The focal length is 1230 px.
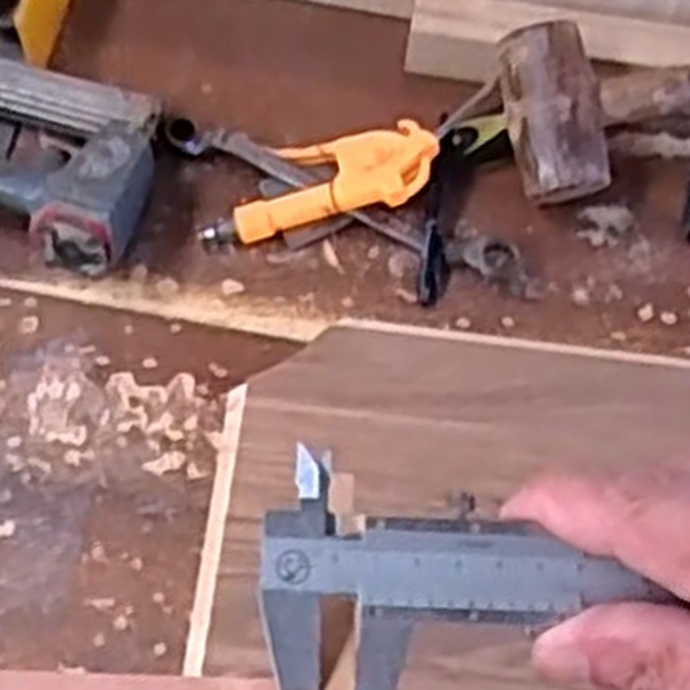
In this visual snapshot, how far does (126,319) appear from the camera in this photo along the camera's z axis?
0.771m

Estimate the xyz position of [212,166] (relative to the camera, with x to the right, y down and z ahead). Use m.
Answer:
(-0.088, -0.117, 0.823)

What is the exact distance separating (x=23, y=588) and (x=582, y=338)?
0.374 meters

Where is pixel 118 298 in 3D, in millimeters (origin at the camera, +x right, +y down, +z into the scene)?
(-143, -29, 779)

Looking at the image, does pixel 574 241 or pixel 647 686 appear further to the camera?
pixel 574 241

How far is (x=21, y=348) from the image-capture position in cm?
75.9

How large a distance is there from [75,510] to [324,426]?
0.503 feet

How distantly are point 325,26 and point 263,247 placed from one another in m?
0.189

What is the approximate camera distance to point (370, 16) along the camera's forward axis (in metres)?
0.890

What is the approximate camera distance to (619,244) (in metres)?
0.818

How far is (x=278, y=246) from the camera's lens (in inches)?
31.51

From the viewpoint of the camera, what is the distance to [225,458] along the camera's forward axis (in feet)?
2.364

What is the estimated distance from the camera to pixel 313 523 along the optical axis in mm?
301

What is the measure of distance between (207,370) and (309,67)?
0.793ft

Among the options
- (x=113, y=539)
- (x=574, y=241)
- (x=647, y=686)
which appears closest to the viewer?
(x=647, y=686)

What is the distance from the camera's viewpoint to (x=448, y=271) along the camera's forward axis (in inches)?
31.18

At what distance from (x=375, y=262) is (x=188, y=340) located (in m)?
0.130

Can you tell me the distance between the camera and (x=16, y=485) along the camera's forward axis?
718 millimetres

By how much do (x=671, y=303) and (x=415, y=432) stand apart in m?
0.198

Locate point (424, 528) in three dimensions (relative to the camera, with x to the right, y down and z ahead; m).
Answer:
(0.020, 0.045, 0.302)

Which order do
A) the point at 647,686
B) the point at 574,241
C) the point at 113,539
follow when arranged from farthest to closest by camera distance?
the point at 574,241 → the point at 113,539 → the point at 647,686

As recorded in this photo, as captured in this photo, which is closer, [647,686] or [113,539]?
[647,686]
